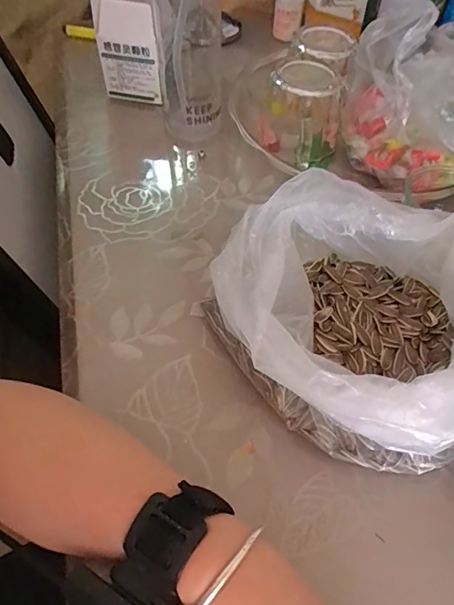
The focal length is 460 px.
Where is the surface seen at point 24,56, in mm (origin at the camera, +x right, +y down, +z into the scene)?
(-407, -495, 1003)

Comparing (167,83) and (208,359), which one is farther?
(167,83)

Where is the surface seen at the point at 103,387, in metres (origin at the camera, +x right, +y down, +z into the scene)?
(-0.097, 0.068, 0.370)

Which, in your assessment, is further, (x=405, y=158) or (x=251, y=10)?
(x=251, y=10)

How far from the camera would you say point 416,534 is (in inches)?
11.85

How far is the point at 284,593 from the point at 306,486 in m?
0.116

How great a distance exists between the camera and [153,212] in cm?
51.4

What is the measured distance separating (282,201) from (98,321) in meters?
0.189

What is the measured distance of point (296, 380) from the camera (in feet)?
0.926

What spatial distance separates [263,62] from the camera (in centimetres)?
65.4

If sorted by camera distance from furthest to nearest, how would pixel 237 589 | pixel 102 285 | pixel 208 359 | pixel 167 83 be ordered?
pixel 167 83 > pixel 102 285 > pixel 208 359 > pixel 237 589

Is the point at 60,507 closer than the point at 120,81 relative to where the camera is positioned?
Yes

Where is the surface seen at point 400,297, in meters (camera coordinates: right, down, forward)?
(0.152, -0.004, 0.395)

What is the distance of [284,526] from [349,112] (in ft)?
1.530

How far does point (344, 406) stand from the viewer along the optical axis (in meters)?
0.274

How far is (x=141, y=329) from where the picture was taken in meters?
0.407

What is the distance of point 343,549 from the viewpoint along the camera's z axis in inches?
11.59

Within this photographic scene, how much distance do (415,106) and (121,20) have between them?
1.232ft

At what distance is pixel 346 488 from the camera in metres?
0.321

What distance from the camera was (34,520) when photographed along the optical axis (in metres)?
0.294

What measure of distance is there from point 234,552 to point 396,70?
45.5 cm

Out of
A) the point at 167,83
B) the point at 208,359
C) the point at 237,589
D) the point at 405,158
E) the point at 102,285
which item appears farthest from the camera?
the point at 167,83

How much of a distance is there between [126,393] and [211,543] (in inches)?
6.54
